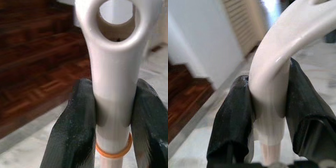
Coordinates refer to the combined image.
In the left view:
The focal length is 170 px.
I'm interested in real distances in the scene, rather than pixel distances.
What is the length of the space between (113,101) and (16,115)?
0.908m

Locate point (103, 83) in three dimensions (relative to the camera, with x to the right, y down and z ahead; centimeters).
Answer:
(0.8, 0.0, 7.0)

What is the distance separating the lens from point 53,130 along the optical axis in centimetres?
6.9

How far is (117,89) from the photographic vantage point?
70 mm

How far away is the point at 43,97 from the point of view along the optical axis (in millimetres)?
992

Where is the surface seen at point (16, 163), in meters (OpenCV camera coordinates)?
(-0.332, 0.393, 0.877)

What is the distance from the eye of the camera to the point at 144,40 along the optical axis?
0.191 ft

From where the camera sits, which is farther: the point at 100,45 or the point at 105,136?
the point at 105,136

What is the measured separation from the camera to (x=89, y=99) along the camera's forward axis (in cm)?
7.9

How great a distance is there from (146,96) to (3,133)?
3.079 ft

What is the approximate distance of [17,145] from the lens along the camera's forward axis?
94.8 cm

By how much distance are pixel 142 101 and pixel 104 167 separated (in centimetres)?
7.1

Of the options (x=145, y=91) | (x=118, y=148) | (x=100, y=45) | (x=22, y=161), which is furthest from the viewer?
(x=22, y=161)

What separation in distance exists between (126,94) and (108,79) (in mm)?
12

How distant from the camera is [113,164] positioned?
11.3 cm

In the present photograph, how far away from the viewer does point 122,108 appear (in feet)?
0.252

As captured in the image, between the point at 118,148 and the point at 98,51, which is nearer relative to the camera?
the point at 98,51
